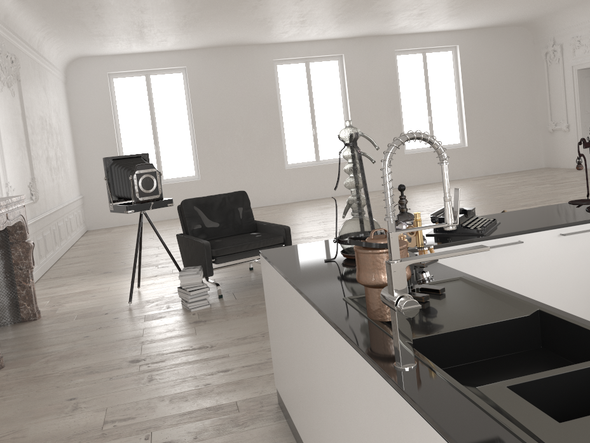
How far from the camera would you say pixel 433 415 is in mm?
1174

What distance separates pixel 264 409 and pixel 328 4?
8268 millimetres

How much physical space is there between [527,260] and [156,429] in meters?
2.17

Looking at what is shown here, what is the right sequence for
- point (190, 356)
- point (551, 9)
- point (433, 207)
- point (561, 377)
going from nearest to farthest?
1. point (561, 377)
2. point (190, 356)
3. point (433, 207)
4. point (551, 9)

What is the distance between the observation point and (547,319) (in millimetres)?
1672

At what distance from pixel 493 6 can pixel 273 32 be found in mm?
4691

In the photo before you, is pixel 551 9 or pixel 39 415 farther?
pixel 551 9

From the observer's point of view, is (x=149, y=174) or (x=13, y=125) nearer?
(x=149, y=174)

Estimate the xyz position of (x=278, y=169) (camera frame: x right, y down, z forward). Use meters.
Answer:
(-0.41, -1.25, 13.51)

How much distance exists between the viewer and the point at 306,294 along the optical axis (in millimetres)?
2170

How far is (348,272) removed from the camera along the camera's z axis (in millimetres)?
2429

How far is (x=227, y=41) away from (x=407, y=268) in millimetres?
11416

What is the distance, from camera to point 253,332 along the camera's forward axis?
4.53 metres

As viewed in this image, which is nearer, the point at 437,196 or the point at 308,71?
the point at 437,196

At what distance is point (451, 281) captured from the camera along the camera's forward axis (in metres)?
2.12

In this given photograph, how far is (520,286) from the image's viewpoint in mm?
2915

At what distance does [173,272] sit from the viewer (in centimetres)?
717

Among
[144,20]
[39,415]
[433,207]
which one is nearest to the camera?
[39,415]

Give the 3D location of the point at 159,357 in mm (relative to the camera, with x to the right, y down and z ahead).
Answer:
(-1002, 999, 4231)

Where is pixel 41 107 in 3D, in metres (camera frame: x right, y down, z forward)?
(-4.23, -1.89, 9.29)

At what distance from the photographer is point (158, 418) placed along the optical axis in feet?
10.7

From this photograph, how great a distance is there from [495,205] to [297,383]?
7865mm

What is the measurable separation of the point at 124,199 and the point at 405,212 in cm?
406
